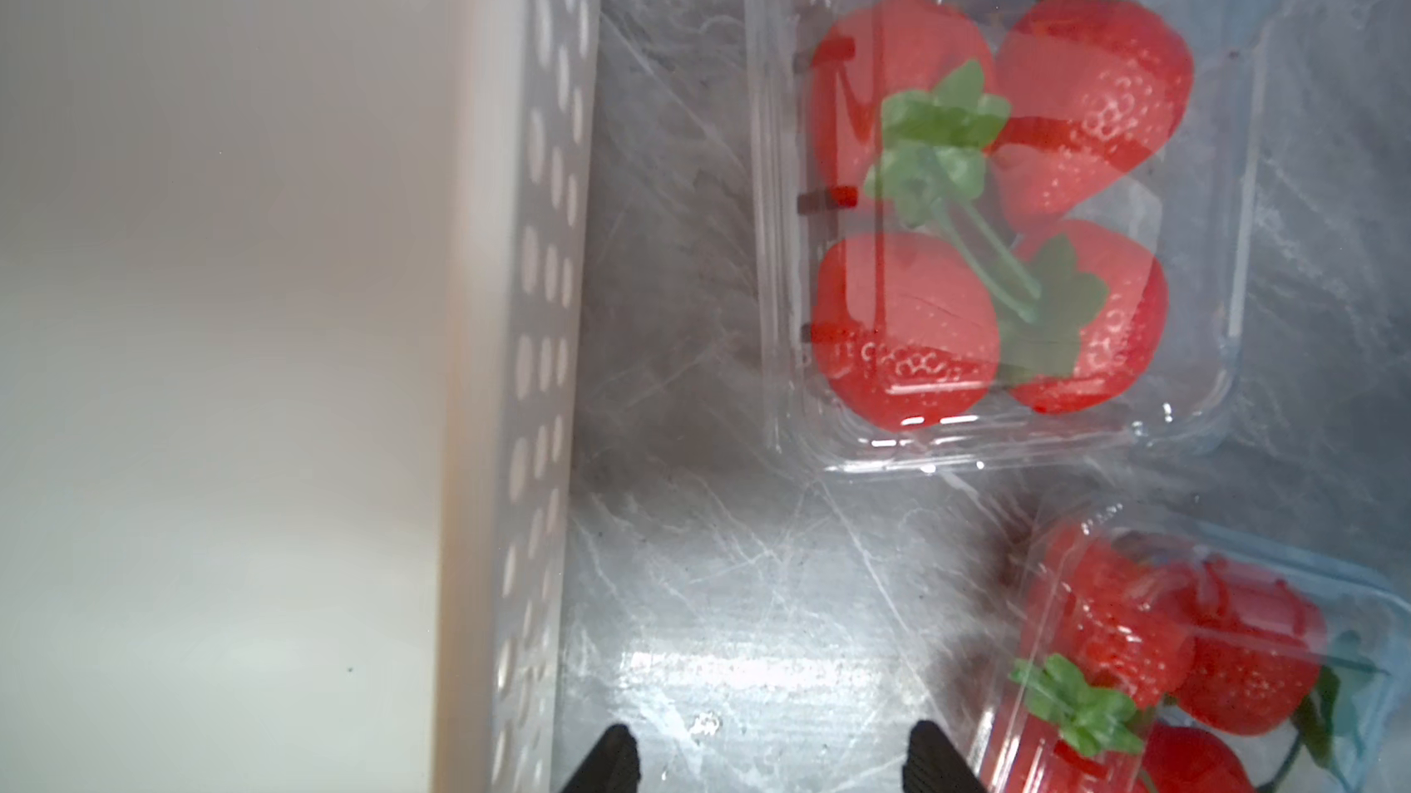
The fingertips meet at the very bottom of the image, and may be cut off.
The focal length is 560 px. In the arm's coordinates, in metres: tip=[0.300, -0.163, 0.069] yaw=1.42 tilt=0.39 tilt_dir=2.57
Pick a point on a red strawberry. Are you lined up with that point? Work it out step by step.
Red strawberry: pixel (905, 318)
Where the gripper would land: (742, 617)
Error right in the image: about 0.028 m
Error up in the image: about 0.071 m
Image right, in the arm's axes = (cos(yaw), sin(yaw)) = (cos(1.42), sin(1.42)) = (0.150, 0.989)
Image up, in the arm's axes = (-sin(yaw), cos(yaw)) = (-0.989, 0.150)
Move = error right * image right + error up * image up = 0.028 * (0.150, 0.989) + 0.071 * (-0.989, 0.150) = (-0.066, 0.038) m
Goal = tip + move = (0.300, -0.163) + (-0.066, 0.038) = (0.234, -0.125) m
Distance to move = sqrt((-0.066)^2 + 0.038^2) = 0.076 m
Lined up (within 0.02 m)? 0.076 >= 0.02, so no
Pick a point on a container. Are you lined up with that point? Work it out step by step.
Container: pixel (1004, 152)
Where the gripper would land: (742, 617)
Error right in the image: about 0.046 m
Error up in the image: about 0.099 m
Image right, in the arm's axes = (cos(yaw), sin(yaw)) = (cos(1.42), sin(1.42)) = (0.150, 0.989)
Image up, in the arm's axes = (-sin(yaw), cos(yaw)) = (-0.989, 0.150)
Move = error right * image right + error up * image up = 0.046 * (0.150, 0.989) + 0.099 * (-0.989, 0.150) = (-0.091, 0.060) m
Goal = tip + move = (0.300, -0.163) + (-0.091, 0.060) = (0.209, -0.103) m
Distance to move = sqrt((-0.091)^2 + 0.060^2) = 0.109 m
Lined up (within 0.02 m)? 0.109 >= 0.02, so no
